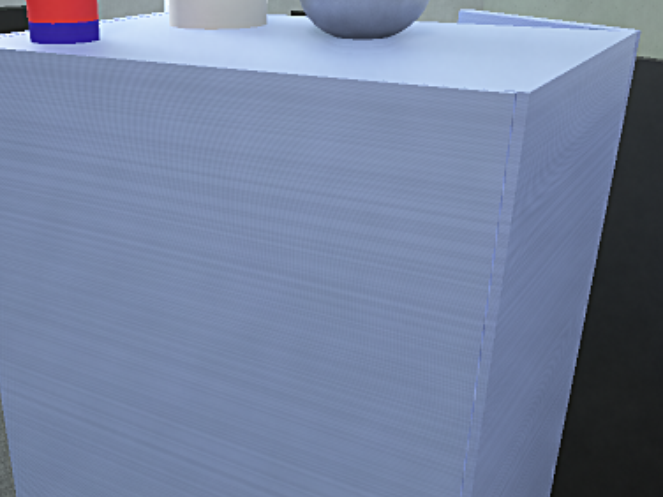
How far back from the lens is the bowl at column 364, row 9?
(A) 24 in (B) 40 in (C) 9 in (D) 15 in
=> A
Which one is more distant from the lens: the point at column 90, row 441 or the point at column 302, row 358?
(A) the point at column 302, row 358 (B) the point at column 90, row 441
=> B
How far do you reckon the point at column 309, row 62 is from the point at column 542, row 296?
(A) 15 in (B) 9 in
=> B
